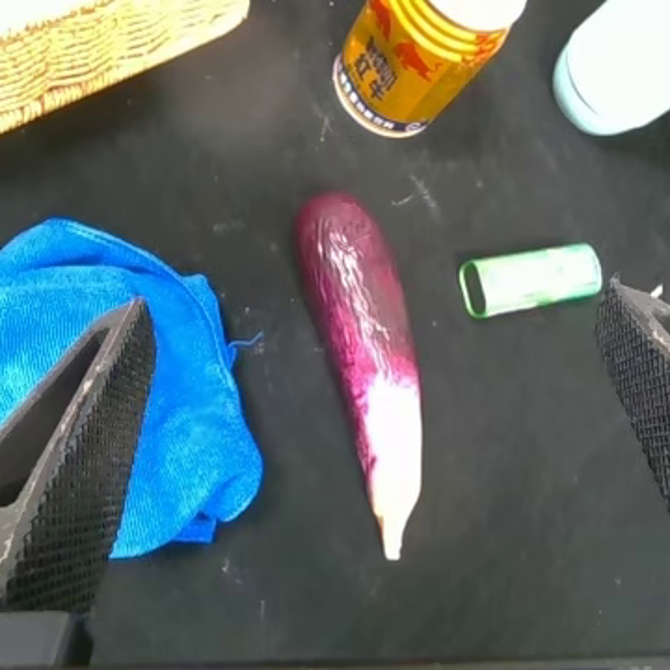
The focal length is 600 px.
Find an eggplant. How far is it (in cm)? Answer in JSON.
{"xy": [367, 354], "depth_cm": 26.9}
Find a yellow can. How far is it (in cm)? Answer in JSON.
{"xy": [415, 54], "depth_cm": 28.2}
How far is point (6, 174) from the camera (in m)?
0.26
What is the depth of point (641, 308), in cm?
10.8
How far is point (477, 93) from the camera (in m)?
0.37
